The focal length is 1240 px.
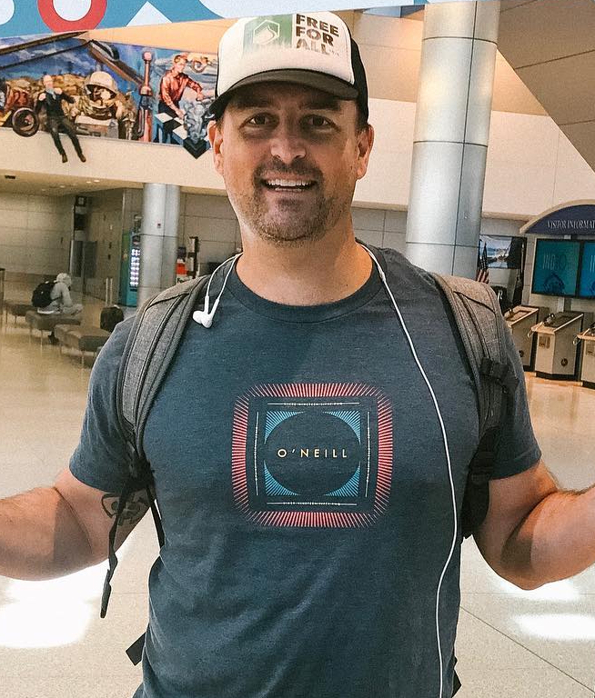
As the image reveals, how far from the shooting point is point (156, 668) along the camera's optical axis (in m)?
1.63

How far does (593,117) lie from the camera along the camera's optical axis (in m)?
18.2

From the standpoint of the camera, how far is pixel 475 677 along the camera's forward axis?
4757 millimetres

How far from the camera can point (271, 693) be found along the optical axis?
1.50 meters

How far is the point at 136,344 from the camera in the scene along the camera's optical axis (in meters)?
1.65

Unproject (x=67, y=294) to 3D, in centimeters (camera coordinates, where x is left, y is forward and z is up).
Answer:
(390, 2110, 92)

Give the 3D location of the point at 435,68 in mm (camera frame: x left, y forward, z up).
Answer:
(-1577, 14468, 3202)

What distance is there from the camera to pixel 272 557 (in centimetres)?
149

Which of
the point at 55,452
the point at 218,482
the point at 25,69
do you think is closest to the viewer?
the point at 218,482

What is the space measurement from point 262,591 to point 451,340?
0.40m

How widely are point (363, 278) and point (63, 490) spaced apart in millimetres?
546

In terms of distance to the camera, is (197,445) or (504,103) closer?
(197,445)

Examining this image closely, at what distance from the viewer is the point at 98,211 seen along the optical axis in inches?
1221

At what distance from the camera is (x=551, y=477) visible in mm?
1793

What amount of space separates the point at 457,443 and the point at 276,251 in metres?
0.33

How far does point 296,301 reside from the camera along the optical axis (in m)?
1.56

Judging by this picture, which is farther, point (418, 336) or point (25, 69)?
point (25, 69)

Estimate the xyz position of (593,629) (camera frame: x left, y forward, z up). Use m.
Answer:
(-1.41, 5.86, -1.34)

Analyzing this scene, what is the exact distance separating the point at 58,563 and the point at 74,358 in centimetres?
1450

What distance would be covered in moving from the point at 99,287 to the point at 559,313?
15489mm

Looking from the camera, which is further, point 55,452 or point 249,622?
point 55,452

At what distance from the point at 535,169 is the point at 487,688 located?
22.1 metres

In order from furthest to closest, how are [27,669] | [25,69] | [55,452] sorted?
[55,452]
[27,669]
[25,69]
